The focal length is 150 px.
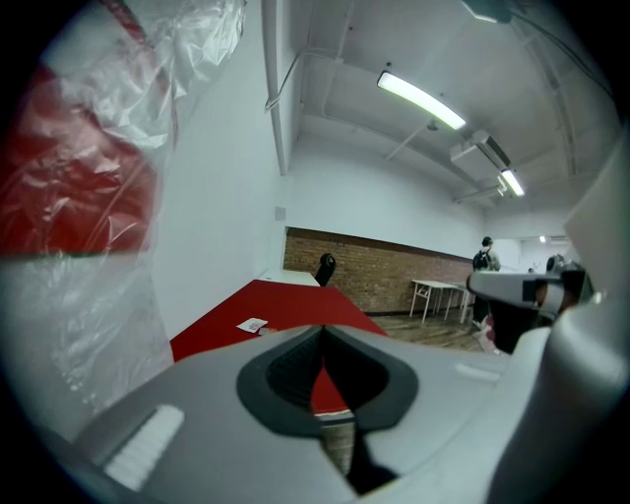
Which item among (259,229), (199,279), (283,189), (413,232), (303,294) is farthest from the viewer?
(413,232)

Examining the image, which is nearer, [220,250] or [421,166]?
[220,250]

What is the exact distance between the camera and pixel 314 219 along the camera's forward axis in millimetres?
2122

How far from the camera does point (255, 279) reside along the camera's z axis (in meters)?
1.354

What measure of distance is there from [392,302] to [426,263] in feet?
3.569

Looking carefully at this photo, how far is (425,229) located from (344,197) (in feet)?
5.704

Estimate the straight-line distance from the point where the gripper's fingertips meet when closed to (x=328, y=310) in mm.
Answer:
762

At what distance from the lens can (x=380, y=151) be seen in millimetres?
2187

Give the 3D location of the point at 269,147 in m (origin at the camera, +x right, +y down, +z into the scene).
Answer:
(-0.407, -0.883, 1.056)

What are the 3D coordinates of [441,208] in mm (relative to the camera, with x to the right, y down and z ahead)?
(2582, -931, 2513)

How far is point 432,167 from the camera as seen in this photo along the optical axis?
2.223 metres

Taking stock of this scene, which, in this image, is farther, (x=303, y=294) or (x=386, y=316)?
(x=386, y=316)

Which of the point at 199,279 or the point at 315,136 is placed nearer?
the point at 199,279

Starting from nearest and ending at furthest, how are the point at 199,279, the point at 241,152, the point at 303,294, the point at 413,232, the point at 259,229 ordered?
the point at 199,279, the point at 241,152, the point at 303,294, the point at 259,229, the point at 413,232

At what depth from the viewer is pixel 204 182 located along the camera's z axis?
0.424m

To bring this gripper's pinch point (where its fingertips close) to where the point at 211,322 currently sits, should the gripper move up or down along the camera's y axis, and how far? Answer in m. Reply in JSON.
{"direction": "down", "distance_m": 0.224}

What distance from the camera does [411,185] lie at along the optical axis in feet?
7.750

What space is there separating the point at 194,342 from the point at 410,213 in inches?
120.94

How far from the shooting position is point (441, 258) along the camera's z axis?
8.784 ft

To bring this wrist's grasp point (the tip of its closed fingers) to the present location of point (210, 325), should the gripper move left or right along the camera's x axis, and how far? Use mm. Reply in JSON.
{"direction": "left", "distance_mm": 419}

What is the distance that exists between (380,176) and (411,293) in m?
2.283

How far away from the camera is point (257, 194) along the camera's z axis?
1062 millimetres

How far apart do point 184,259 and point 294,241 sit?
1844 mm

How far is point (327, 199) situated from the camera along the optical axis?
2.127 metres

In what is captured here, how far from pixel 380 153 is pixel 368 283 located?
2321mm

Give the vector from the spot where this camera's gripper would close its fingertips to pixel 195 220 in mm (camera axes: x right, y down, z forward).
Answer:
(-431, -163, 312)

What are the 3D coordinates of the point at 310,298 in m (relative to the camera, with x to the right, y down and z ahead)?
(-0.050, 0.318, 0.992)
